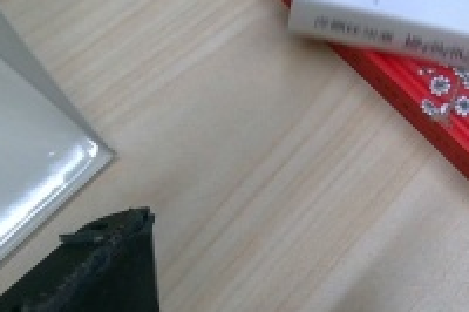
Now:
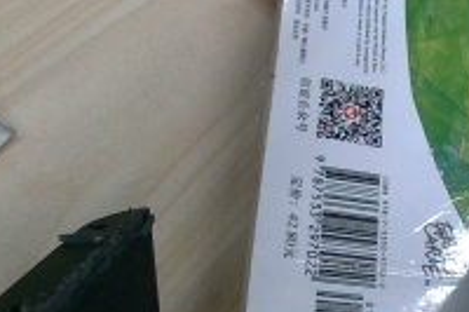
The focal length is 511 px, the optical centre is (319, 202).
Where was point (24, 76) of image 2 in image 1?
[123, 108]
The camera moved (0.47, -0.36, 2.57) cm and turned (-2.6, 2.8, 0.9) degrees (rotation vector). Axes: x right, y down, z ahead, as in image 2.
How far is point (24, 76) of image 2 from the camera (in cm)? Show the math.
In image 1: (123, 108)
Lens distortion: small
With the camera's turn undone = (123, 108) rotated by (2.6, -2.8, -0.9) degrees = (90, 85)
Parallax in x = 90 - 24 = 66 px
Pixels from centre = 90 - 319 = -229 px
Depth = (focal length * move right - pixels from centre * move ahead) / parallax = (511 * 0.47 - (-229) * 2.57) / 66 = (240.17 - (-588.53)) / 66 = 828.7 / 66 = 12.6 cm
